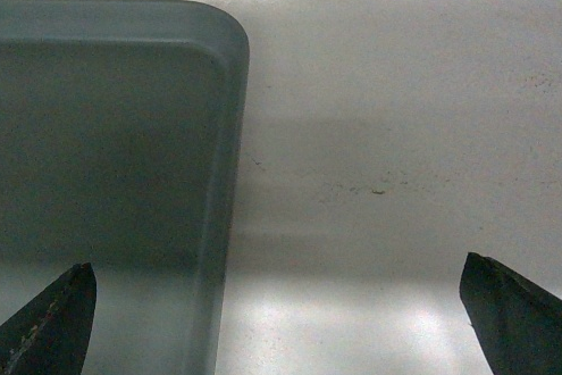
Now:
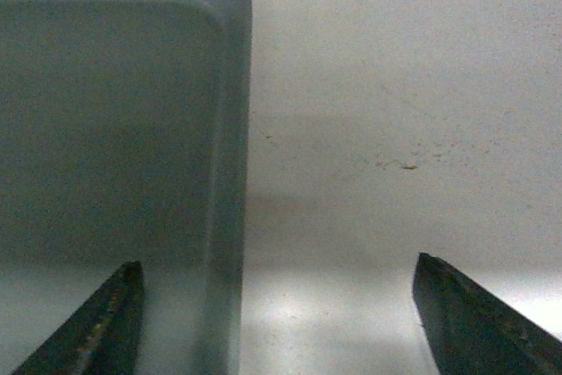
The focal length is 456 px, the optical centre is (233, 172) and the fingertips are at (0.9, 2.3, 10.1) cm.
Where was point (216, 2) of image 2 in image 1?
[218, 47]
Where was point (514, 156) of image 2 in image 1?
[472, 184]
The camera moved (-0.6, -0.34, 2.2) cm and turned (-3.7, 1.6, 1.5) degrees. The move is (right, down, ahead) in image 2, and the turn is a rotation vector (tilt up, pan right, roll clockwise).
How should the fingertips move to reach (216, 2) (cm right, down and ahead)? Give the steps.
Same point in image 1: (218, 47)
Lens distortion: small, but there's too little parallax to triangulate reliably
Depth ≈ 16.1 cm
Right of the camera = (x − centre x) × depth ÷ focal length = (216 − 233) × 16.1 ÷ 456 = -0.6 cm
Down from the camera = (y − centre y) × depth ÷ focal length = (2 − 172) × 16.1 ÷ 456 = -6.0 cm
Offset = (right, down, depth) − fingertips = (-0.6, -6.0, 16.1) − (0.9, 2.3, 10.1) = (-1.5, -8.3, 6.0) cm
Between the fingers? no
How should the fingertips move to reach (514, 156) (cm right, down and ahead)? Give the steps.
Same point in image 1: (472, 184)
Lens distortion: small
Corrected for the turn = (472, 184) rotated by (3.7, -1.6, -1.5) degrees = (456, 149)
Disparity in x = 456 − 514 = -58 px
Pixels from centre = 456 − 233 = 223 px
Depth = (focal length × move right − pixels from centre × move ahead) ÷ disparity = (456 × (-0.6) − 223 × 2.2) ÷ (-58) = (-273.6 − 490.6) ÷ (-58) = -764.2 ÷ (-58) = 13.2 cm
Right of the camera = (x − centre x) × depth ÷ focal length = (514 − 233) × 13.2 ÷ 456 = 8.1 cm
Down from the camera = (y − centre y) × depth ÷ focal length = (156 − 172) × 13.2 ÷ 456 = -0.5 cm
Offset = (right, down, depth) − fingertips = (8.1, -0.5, 13.2) − (0.9, 2.3, 10.1) = (7.2, -2.8, 3.1) cm
Between the fingers? no
